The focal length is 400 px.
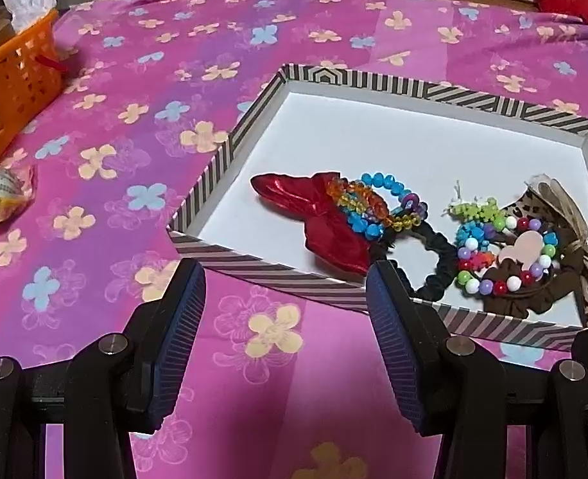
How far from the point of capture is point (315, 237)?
9.50 inches

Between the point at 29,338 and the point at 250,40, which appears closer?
the point at 29,338

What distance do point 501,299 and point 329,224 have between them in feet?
0.402

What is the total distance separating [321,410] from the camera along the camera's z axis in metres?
0.214

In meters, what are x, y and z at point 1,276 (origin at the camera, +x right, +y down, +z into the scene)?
(-0.255, 0.043, 0.280)

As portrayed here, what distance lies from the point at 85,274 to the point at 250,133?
0.184m

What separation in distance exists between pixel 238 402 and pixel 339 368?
6.3 cm

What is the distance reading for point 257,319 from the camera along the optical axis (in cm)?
25.3

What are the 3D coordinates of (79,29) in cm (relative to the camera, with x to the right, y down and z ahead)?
(-37.9, -35.3, 54.6)

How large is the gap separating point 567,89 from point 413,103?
238 mm

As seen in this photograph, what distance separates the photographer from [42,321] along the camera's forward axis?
10.00 inches

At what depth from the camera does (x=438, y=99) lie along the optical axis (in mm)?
343

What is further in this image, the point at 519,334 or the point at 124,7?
the point at 124,7

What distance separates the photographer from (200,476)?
0.630 feet

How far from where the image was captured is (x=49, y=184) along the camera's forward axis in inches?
13.46

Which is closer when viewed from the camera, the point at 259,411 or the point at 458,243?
the point at 259,411

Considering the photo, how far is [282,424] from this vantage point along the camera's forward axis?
0.690 ft

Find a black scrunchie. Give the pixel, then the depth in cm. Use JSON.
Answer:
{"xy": [436, 263], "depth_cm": 26.3}
